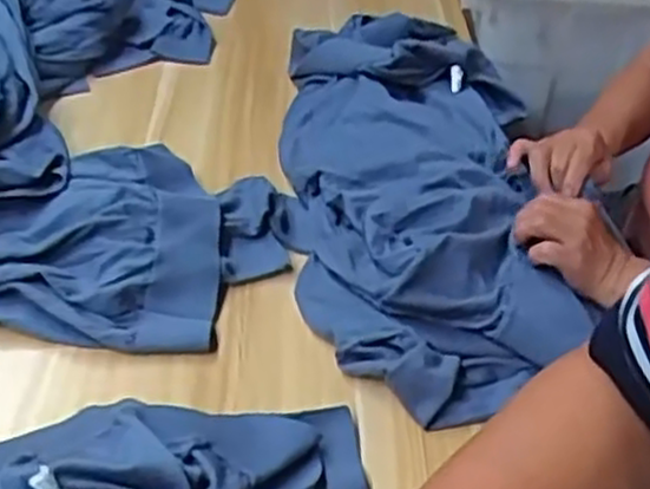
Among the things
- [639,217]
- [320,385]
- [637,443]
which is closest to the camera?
[637,443]

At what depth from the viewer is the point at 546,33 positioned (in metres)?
1.18

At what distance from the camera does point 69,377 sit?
684 mm

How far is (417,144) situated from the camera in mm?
887

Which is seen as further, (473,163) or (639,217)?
(639,217)

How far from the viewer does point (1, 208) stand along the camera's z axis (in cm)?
76.3

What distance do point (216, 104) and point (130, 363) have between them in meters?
0.44

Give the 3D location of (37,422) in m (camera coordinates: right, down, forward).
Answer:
(-0.211, 0.130, 0.644)

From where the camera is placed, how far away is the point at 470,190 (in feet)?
2.72

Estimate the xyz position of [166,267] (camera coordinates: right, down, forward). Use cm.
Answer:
(-13.6, 2.0, 74.9)

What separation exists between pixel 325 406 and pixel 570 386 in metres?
0.33

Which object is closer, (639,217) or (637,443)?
(637,443)

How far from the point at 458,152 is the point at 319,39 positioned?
0.796 ft

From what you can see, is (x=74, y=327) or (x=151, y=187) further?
(x=151, y=187)

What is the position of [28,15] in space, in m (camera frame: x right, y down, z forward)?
(-0.339, -0.261, 0.990)

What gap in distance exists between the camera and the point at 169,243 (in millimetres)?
763

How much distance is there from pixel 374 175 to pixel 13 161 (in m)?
0.34

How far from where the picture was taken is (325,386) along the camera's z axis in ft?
2.28

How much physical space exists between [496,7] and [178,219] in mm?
638

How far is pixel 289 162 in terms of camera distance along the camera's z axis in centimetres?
90.4

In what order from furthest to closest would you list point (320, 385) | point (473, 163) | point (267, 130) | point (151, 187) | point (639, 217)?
point (267, 130) → point (639, 217) → point (473, 163) → point (151, 187) → point (320, 385)

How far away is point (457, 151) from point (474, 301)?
229mm

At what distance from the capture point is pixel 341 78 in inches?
39.04
